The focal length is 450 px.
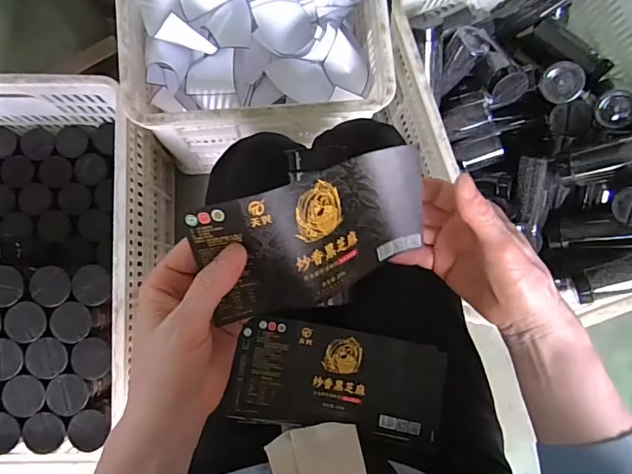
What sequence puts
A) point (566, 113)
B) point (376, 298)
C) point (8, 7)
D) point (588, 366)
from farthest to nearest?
point (8, 7) > point (566, 113) > point (376, 298) > point (588, 366)

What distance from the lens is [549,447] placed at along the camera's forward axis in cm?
38.3

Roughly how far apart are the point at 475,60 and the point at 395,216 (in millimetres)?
583

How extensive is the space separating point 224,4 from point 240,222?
573 millimetres

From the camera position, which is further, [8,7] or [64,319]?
[8,7]

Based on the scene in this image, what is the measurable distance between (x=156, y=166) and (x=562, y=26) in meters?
0.84

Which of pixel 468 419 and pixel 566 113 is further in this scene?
pixel 566 113

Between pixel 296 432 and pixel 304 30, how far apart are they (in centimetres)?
64.8

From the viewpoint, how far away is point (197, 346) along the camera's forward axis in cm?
27.1

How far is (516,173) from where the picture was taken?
822 millimetres

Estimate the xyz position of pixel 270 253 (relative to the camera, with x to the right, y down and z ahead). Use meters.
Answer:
(-0.030, 0.011, 0.294)

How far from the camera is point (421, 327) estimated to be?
0.45m

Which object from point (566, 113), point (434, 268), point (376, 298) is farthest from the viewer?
point (566, 113)

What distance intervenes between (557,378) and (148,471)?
304mm

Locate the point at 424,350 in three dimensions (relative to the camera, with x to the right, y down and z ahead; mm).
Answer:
(105, 109, 441)

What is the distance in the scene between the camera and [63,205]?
842 millimetres

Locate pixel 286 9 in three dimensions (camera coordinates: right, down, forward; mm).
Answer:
(-50, -376, 747)

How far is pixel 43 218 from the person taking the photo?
0.84 meters

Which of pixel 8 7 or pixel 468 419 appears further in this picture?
pixel 8 7

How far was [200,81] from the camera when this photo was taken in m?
0.75

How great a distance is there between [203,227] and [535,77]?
72.9 centimetres

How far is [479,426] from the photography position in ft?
1.49

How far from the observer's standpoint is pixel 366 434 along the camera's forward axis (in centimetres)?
43.2
